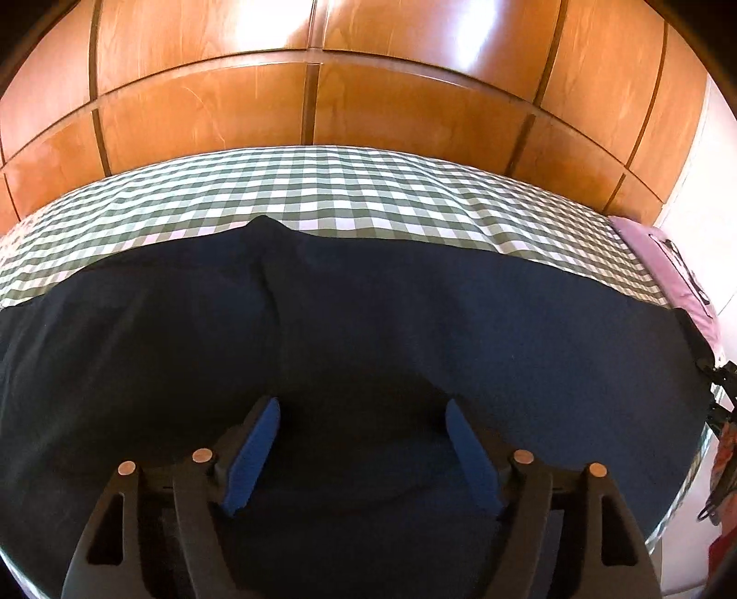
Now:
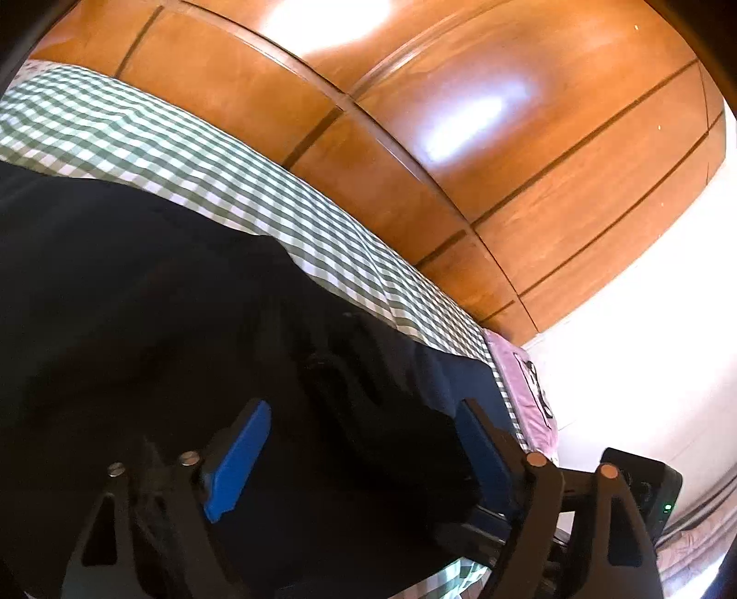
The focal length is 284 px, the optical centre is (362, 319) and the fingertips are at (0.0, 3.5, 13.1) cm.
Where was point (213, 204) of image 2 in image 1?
[214, 218]
